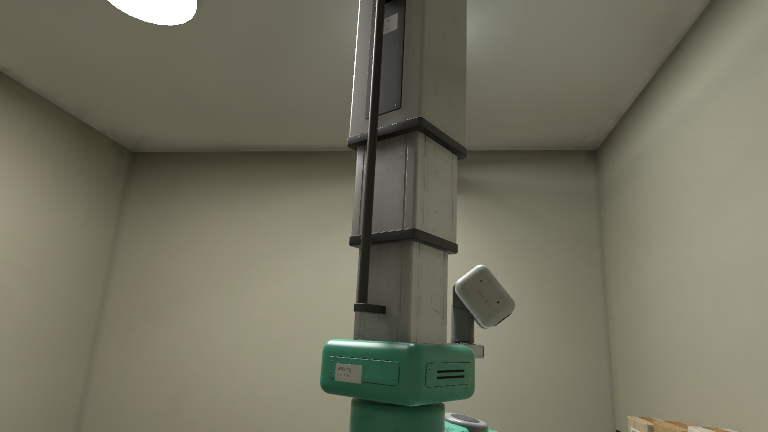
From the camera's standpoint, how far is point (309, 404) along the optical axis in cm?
240.1

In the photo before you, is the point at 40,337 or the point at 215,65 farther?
the point at 40,337

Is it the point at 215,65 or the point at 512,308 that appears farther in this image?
the point at 215,65

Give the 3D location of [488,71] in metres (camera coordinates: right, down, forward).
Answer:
(0.419, -0.580, 1.877)

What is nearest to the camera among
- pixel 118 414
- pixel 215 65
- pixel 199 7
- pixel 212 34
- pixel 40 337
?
pixel 199 7

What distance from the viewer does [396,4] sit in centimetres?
80.5

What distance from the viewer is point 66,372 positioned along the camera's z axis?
244.8cm

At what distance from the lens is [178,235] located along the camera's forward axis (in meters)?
2.746

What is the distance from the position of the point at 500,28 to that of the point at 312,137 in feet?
4.173

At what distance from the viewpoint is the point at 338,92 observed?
2.097m

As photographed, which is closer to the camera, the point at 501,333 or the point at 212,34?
the point at 212,34

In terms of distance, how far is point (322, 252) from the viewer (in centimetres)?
260.4

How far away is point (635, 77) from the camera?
1.865m

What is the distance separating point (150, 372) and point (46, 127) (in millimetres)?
1371

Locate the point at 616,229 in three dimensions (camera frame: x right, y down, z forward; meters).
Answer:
(1.108, 0.064, 2.228)

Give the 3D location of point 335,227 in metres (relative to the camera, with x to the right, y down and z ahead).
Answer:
(-0.273, 0.065, 2.633)

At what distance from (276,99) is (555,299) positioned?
5.558 ft

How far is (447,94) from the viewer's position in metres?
0.794

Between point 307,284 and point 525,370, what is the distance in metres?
1.212

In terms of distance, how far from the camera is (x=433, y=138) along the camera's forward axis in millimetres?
752

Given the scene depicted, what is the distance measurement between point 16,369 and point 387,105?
2381 mm

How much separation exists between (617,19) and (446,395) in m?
1.440

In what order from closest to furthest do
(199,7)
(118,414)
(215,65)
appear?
(199,7), (215,65), (118,414)
